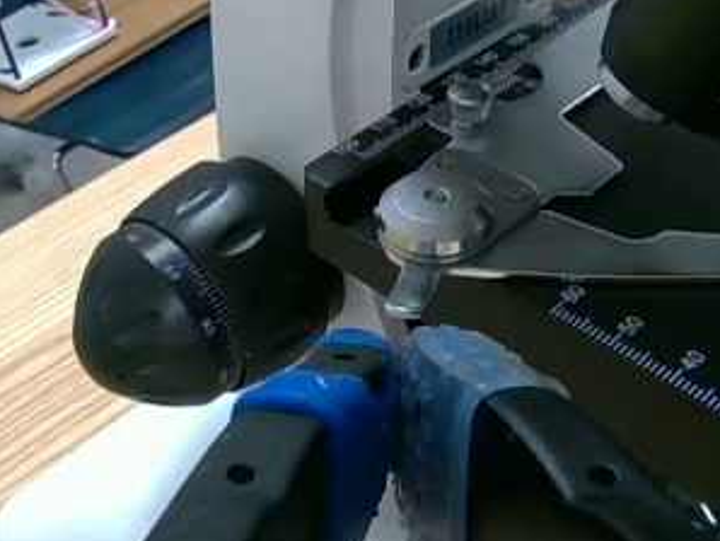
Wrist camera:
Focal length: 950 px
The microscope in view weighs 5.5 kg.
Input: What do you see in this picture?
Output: Your gripper's blue-tipped fingers are in front of a microscope on a wooden table, with its black focus knob on the left and its black stage with a metal slide holder on the right.
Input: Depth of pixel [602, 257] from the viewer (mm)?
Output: 148 mm.
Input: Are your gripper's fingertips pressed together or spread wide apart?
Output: Pressed together
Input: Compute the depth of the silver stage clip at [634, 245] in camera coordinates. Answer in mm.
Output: 150 mm.
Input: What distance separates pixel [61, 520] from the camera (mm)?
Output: 276 mm.
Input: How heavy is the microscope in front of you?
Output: 5.5 kg
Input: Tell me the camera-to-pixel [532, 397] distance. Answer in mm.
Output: 102 mm.
